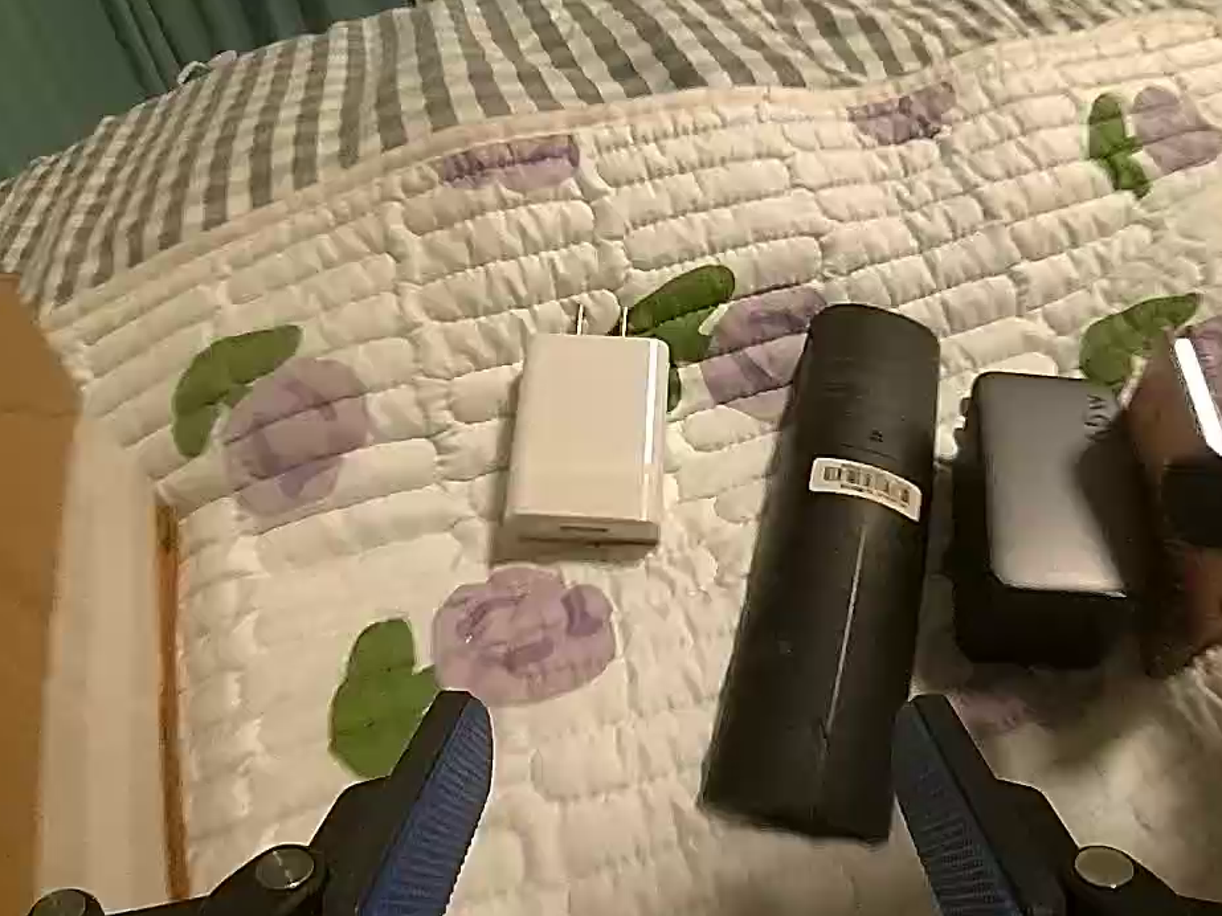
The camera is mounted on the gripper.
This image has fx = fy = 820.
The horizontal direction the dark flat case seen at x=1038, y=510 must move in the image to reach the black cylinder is left.
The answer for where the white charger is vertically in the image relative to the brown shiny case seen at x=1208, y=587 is up.
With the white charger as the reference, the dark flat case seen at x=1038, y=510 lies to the right in the picture.
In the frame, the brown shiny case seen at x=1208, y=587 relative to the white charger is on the right.
